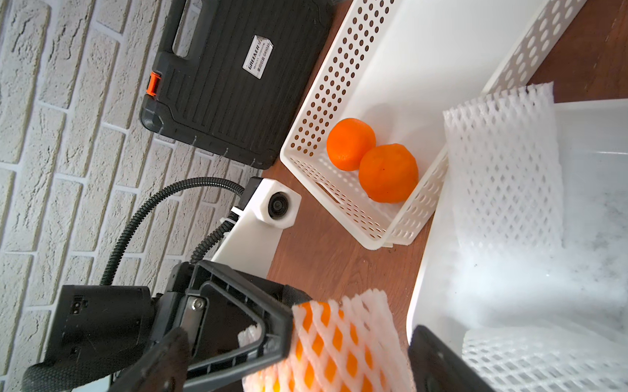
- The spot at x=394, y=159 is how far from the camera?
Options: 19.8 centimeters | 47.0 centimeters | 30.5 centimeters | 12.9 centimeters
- 30.5 centimeters
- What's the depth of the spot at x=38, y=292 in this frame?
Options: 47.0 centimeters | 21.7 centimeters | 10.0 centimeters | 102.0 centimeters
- 47.0 centimeters
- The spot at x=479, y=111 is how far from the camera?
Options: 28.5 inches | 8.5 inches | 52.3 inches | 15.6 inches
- 8.5 inches
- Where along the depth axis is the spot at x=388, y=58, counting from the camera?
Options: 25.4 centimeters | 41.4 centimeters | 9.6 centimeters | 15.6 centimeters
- 41.4 centimeters
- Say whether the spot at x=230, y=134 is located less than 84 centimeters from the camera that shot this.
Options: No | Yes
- Yes
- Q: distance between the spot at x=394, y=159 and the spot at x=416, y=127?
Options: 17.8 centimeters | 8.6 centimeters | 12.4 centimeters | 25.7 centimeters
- 8.6 centimeters
